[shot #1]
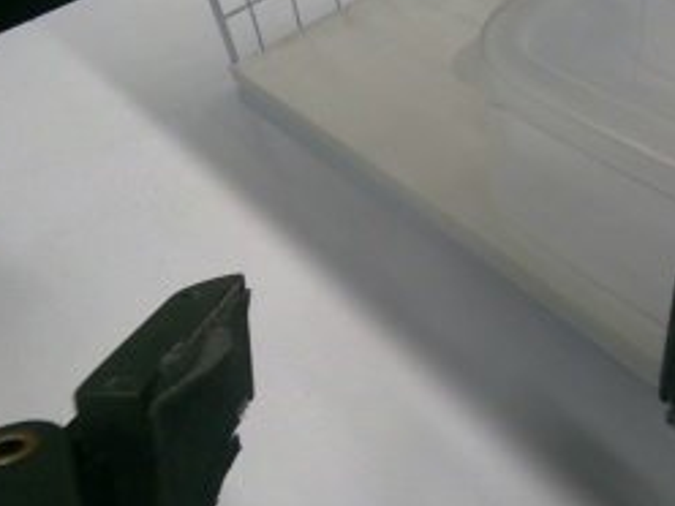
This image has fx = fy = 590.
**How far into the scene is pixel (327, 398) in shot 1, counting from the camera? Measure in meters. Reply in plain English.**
From where the picture was taken, pixel (327, 398) in shot 1 is about 0.191 m away.

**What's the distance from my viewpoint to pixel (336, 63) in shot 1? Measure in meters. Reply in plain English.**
As far as I can tell, pixel (336, 63) in shot 1 is 0.286 m from the camera.

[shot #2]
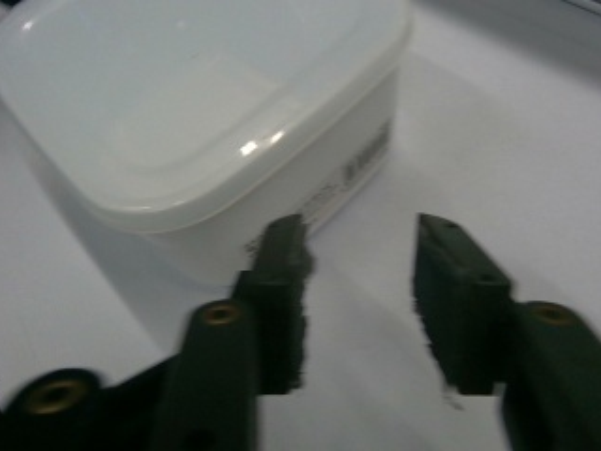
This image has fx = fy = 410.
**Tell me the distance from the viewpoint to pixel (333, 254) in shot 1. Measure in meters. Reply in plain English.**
Seen from the camera, pixel (333, 254) in shot 1 lies at a depth of 0.230 m.

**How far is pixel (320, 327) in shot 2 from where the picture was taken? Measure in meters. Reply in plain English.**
The camera sees pixel (320, 327) in shot 2 at a depth of 0.143 m.

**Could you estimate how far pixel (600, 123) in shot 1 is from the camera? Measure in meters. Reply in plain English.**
Pixel (600, 123) in shot 1 sits 0.135 m from the camera.

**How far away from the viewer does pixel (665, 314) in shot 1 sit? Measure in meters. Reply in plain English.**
Relative to the camera, pixel (665, 314) in shot 1 sits at a depth of 0.159 m.

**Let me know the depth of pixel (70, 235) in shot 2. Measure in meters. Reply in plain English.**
In camera coordinates, pixel (70, 235) in shot 2 has a depth of 0.180 m.

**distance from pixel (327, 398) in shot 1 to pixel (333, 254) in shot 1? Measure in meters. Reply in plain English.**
The distance separating pixel (327, 398) in shot 1 and pixel (333, 254) in shot 1 is roughly 0.060 m.

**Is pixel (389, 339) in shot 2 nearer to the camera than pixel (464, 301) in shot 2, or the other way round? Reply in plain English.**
Out of pixel (464, 301) in shot 2 and pixel (389, 339) in shot 2, closest to the camera is pixel (464, 301) in shot 2.

